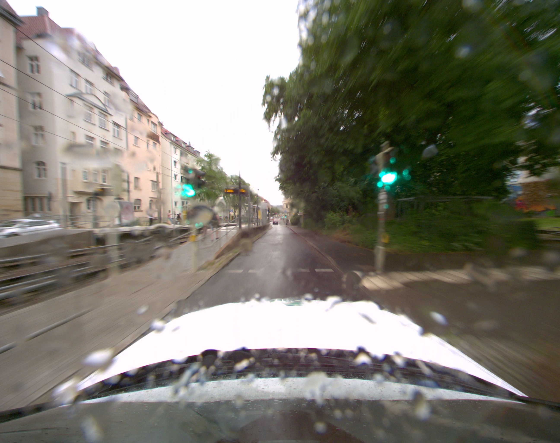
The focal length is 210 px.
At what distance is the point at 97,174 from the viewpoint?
2503cm

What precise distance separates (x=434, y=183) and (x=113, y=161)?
25481 millimetres

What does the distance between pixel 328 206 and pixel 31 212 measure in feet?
99.7

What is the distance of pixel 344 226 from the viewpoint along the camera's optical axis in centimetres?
1612

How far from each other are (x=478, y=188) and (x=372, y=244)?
12.5 metres

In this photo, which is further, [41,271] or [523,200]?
[523,200]

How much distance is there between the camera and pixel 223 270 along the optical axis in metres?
6.63

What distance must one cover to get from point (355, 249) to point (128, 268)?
8.91 metres

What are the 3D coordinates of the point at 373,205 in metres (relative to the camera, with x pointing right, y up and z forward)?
(4.76, 0.79, 11.13)

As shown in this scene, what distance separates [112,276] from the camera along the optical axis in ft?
18.5

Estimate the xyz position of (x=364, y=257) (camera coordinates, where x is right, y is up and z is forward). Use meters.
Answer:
(2.98, -1.36, 7.78)

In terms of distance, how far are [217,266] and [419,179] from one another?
2410 cm

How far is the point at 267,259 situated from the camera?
819cm

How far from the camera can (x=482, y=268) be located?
18.4 feet

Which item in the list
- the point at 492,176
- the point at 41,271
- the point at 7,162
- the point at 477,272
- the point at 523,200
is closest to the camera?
the point at 477,272

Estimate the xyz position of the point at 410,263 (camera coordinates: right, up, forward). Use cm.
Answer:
(400, -134, 662)

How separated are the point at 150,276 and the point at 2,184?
22652 millimetres

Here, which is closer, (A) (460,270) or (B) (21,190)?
(A) (460,270)

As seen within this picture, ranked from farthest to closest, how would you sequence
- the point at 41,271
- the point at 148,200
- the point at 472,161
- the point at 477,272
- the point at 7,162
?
the point at 148,200 > the point at 7,162 > the point at 472,161 > the point at 41,271 > the point at 477,272

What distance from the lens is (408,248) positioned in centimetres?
852

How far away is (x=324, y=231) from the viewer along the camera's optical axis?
1998 centimetres

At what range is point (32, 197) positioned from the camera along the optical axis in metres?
21.4

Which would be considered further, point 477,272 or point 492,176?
point 492,176
